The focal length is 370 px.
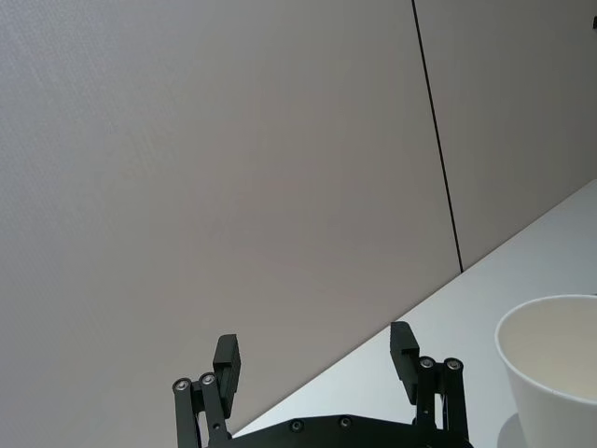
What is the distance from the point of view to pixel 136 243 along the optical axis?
29.4 cm

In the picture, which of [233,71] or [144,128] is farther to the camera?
[233,71]

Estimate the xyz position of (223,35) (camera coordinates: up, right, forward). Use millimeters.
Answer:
(154, -65, 308)

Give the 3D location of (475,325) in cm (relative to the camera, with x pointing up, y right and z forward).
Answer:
(-11.8, 19.5, 40.6)

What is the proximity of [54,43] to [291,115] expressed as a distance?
7.48 inches

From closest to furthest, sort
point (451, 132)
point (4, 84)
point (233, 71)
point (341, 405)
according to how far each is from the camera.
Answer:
point (4, 84) → point (233, 71) → point (341, 405) → point (451, 132)

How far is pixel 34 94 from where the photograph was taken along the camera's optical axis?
250 millimetres

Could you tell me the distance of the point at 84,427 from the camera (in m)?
0.290

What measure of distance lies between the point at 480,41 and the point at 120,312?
1.681ft

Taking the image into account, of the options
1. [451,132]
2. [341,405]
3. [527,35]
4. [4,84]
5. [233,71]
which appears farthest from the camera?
[527,35]

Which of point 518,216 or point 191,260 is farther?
point 518,216

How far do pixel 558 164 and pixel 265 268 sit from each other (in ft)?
1.748

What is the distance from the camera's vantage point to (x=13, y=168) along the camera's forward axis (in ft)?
0.817

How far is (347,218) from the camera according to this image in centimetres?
39.6

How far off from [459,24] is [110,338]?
504 mm

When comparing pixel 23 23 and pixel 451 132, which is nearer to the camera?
pixel 23 23

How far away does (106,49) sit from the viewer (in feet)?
0.878

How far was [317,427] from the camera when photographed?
128 mm

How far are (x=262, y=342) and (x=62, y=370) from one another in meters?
0.168

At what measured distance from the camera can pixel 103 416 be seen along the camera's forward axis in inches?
11.66

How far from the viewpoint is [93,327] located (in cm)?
28.6

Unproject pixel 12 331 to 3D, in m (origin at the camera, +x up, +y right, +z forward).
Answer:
(-0.081, -0.205, 0.260)

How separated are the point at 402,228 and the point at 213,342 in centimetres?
24.8
